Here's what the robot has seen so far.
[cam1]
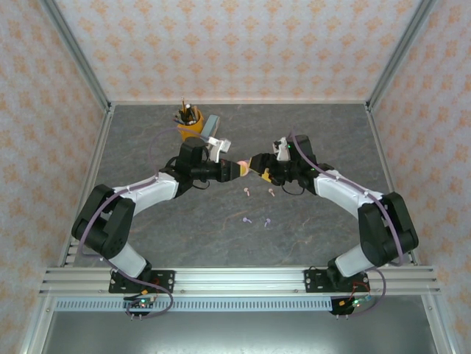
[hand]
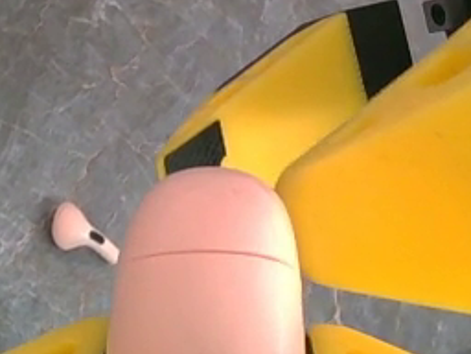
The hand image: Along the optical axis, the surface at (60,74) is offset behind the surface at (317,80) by 113 millimeters.
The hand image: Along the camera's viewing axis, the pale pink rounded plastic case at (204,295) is 69 millimeters out.
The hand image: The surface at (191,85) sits 346 millimeters from the camera.
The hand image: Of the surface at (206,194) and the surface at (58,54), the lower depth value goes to the surface at (206,194).
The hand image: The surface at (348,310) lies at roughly 383 millimeters from the camera.
